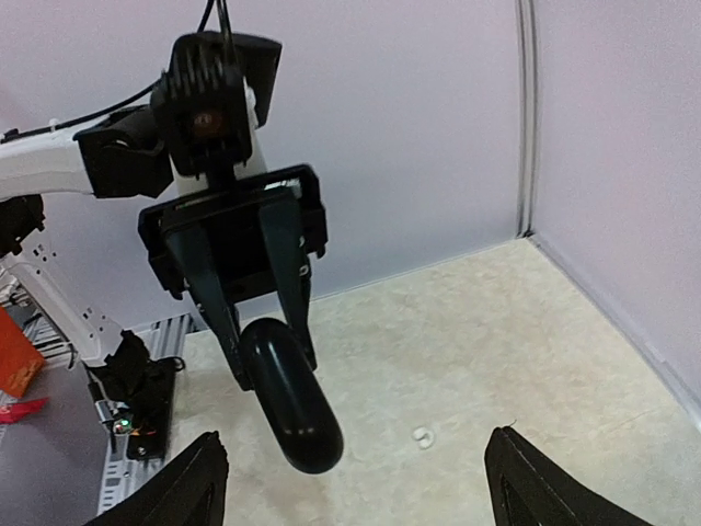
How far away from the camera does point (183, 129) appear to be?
0.433 ft

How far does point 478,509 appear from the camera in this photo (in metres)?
0.34

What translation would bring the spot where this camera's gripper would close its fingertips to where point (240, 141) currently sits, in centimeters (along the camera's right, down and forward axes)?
(-4.9, -10.4, 5.7)

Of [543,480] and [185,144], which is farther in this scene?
[185,144]

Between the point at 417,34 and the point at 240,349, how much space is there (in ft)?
1.80

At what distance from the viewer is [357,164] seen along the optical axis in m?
0.61

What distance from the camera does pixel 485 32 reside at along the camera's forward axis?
20.36 inches

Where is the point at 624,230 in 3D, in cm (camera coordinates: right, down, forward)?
(41.8, -4.7, 46.7)

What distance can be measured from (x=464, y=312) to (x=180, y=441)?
48.7cm

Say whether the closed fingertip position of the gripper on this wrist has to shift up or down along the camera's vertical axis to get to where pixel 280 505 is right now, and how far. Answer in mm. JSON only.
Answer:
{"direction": "down", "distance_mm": 241}

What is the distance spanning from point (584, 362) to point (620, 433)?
124mm

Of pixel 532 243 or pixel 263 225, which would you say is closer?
pixel 263 225

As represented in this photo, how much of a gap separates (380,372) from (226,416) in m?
0.24

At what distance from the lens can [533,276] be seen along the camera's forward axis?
24.27 inches

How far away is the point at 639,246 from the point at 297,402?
0.55 meters

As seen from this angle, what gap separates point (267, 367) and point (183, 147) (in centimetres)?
9.5

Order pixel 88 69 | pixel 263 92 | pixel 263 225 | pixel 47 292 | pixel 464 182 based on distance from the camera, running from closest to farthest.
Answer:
pixel 263 225
pixel 263 92
pixel 47 292
pixel 88 69
pixel 464 182

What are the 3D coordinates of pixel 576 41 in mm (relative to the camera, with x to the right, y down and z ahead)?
(340, -334, 427)

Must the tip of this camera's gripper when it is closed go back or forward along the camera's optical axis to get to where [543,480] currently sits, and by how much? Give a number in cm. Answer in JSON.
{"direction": "back", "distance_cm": 3.1}

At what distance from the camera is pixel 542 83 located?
0.55m

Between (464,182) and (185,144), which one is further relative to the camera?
(464,182)

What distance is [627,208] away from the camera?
450 mm

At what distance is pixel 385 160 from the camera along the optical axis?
2.010 ft

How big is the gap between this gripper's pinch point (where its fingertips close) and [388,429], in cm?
39.1

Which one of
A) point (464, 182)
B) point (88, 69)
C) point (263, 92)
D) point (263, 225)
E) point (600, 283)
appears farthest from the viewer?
point (464, 182)

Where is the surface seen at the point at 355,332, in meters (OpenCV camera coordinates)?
(0.005, 0.114, 0.595)

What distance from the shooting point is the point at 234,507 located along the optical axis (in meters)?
0.38
